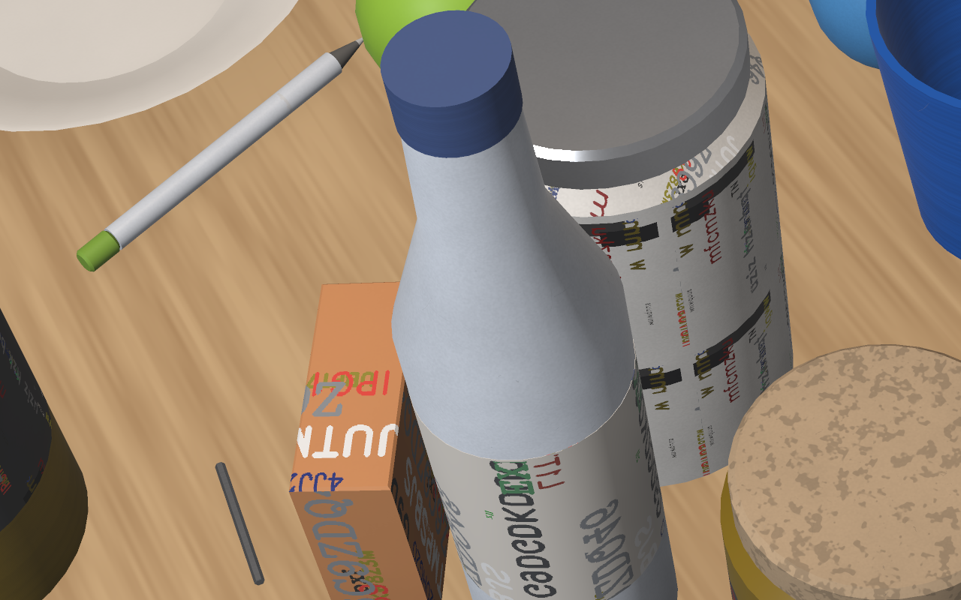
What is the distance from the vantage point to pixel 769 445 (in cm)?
64.3

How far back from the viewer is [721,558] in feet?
2.41

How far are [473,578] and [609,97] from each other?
0.471 ft

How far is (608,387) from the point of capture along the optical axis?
62.4cm

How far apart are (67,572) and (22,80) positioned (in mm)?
215

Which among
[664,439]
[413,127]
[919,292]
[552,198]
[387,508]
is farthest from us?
[919,292]

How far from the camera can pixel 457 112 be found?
0.55 metres

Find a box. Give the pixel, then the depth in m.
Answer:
[366,457], 0.683 m

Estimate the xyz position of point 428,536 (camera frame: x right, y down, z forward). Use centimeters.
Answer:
(-1.5, 6.9, 72.4)

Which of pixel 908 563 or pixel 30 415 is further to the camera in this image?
pixel 30 415

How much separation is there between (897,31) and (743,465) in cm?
18.8

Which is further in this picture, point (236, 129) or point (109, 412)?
point (236, 129)

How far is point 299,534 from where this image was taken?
765mm

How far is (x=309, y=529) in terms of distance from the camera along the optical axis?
69.5 cm

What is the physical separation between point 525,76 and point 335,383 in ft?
0.35

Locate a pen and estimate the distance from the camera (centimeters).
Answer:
(214,157), 85.9 centimeters

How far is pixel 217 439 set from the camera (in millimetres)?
793

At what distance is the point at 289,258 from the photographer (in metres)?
0.84

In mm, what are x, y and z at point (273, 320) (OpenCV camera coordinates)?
(-68, 7, 820)
